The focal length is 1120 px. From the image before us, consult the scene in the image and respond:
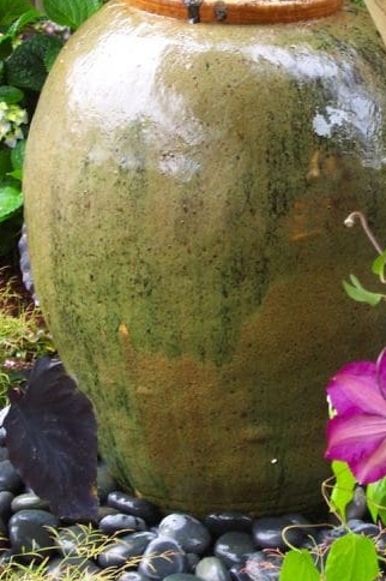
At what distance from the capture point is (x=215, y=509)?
92.9 inches

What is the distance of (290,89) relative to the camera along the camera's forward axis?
2024 mm

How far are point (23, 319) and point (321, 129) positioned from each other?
1.34 meters

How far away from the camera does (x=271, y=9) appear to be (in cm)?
208

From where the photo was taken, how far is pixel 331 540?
2.21m

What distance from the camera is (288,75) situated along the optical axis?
6.65 feet

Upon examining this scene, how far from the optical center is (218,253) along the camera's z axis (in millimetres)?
2029

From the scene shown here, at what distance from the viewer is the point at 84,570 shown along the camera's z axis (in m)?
2.13

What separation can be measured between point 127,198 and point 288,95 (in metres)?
0.35

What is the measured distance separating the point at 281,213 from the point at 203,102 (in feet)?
0.80

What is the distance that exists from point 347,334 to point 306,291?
5.5 inches

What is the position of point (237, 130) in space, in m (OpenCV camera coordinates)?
(0.08, -0.29, 2.00)

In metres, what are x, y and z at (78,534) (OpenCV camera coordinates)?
(-0.23, 0.48, 2.27)

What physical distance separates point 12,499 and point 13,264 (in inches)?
51.4

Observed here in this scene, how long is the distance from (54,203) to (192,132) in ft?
1.11

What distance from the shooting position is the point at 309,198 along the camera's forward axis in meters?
2.02

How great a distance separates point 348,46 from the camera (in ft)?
6.93

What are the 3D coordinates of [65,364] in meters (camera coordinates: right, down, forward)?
(-0.27, 0.15, 2.39)
